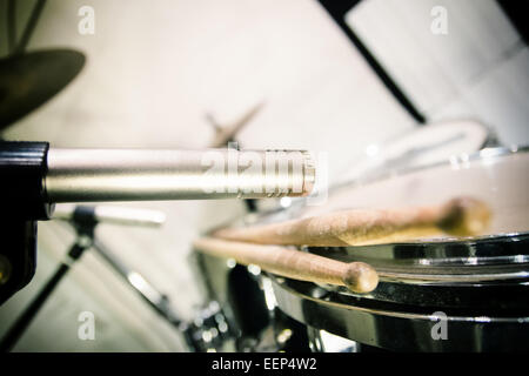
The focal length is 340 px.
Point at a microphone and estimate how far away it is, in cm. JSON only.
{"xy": [176, 174], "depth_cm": 13.5}
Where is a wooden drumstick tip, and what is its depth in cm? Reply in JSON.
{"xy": [464, 216], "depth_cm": 10.4}
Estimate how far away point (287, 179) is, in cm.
13.5
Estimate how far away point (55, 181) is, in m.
0.14
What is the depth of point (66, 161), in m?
0.14
